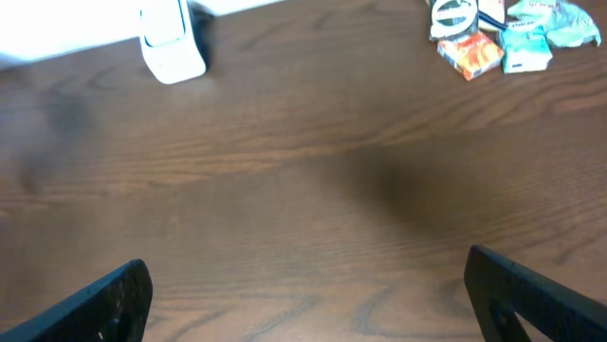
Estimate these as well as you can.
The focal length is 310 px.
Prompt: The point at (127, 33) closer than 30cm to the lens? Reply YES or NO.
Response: NO

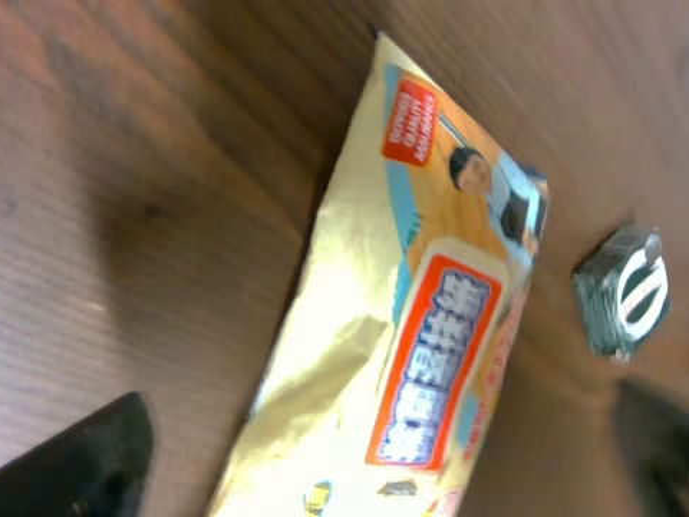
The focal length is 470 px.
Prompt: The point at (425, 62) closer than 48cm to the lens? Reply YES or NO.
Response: YES

